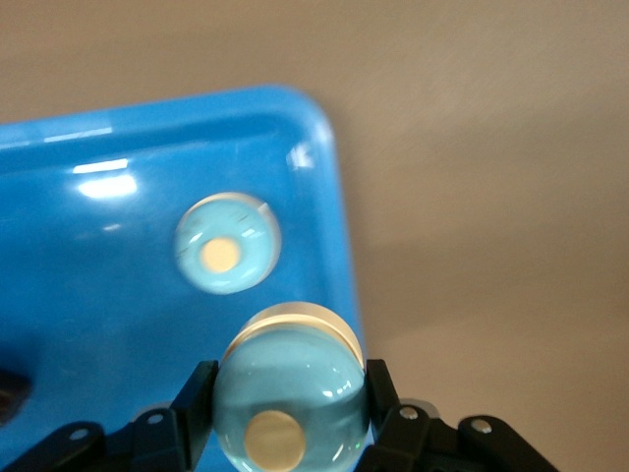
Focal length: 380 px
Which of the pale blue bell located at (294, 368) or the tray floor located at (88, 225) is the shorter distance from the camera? pale blue bell
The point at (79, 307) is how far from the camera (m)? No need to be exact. 0.26
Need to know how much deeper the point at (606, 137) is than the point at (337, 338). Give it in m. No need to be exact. 0.11
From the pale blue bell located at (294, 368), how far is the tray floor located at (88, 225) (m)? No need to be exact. 0.19
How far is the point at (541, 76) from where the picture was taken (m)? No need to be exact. 0.25
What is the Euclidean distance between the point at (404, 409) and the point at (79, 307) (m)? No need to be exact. 0.24
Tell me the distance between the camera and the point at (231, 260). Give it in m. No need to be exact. 0.21
